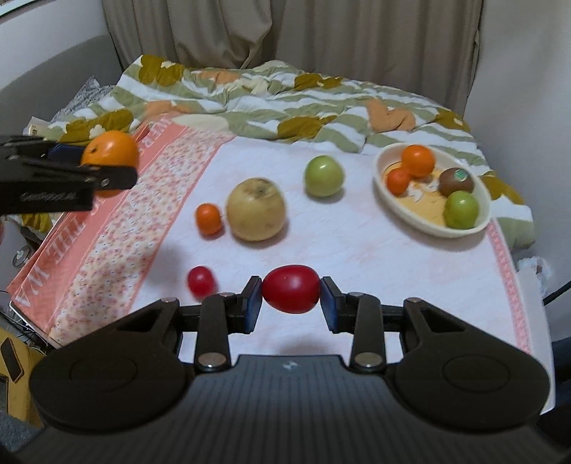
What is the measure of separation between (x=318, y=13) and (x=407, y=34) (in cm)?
47.9

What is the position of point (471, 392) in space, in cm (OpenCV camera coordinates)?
(3.9, 3.7, 3.7)

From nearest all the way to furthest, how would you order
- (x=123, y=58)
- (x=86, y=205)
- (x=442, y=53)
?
(x=86, y=205) → (x=442, y=53) → (x=123, y=58)

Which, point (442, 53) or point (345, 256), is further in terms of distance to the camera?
point (442, 53)

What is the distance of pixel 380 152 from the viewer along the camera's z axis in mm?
386

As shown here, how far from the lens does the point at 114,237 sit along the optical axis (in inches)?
12.17

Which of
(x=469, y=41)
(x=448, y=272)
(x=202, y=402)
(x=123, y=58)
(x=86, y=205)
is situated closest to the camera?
(x=202, y=402)

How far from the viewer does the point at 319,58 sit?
128.6 cm

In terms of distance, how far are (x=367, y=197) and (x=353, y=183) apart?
1.25 inches

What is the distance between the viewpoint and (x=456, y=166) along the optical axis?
0.390 meters

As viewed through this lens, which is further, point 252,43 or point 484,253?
point 252,43

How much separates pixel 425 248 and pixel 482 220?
4.30 inches

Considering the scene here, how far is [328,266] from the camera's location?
0.953ft

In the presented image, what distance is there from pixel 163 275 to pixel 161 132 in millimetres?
342

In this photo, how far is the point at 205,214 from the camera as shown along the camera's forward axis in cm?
29.9

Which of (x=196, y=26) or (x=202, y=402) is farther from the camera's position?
(x=196, y=26)

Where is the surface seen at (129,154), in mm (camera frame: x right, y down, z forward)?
(-128, -53, 183)

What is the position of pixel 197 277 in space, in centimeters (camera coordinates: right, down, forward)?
(-9.1, 5.8, 25.1)

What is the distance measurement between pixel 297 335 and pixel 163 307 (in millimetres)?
179

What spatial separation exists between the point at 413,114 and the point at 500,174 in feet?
1.536

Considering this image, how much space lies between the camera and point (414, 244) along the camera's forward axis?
31.2 cm

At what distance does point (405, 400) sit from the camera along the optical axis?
4.1cm

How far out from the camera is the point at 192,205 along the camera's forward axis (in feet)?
1.154
